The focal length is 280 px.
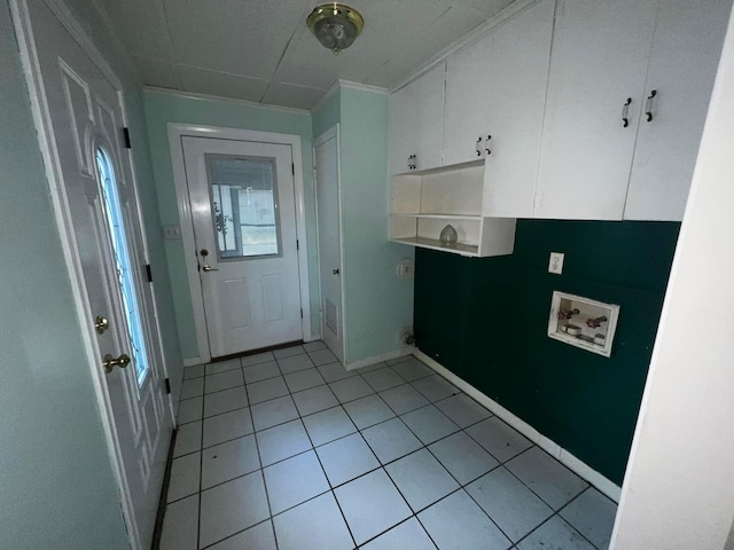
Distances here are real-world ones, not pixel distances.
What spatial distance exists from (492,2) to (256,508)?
107 inches

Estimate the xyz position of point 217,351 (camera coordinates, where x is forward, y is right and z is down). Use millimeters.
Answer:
(2807, -1475, 752)

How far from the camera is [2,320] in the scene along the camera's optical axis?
56 centimetres

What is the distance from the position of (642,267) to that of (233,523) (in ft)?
7.27

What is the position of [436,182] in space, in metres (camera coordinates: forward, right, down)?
(2.34, 0.57, -0.76)

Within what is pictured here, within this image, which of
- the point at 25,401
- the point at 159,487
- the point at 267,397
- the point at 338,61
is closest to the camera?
the point at 25,401

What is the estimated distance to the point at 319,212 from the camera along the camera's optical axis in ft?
9.46

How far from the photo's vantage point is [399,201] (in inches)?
98.7

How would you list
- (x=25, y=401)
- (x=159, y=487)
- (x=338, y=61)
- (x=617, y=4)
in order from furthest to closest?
(x=338, y=61), (x=159, y=487), (x=617, y=4), (x=25, y=401)

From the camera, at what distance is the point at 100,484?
0.86 meters

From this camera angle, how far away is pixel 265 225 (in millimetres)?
2785

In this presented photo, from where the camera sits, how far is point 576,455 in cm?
160

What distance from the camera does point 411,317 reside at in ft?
9.52

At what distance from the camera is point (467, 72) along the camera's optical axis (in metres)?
1.67

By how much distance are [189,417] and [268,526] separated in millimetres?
1103

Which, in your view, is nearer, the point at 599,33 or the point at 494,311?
the point at 599,33

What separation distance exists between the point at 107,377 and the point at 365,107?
7.63 feet

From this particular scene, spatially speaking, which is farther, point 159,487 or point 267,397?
point 267,397

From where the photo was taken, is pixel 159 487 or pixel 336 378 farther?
pixel 336 378

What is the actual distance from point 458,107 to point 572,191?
35.6 inches

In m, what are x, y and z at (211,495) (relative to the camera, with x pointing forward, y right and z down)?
(1.49, -0.81, 1.16)

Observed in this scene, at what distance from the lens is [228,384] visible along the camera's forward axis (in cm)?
244

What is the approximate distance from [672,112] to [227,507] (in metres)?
2.50
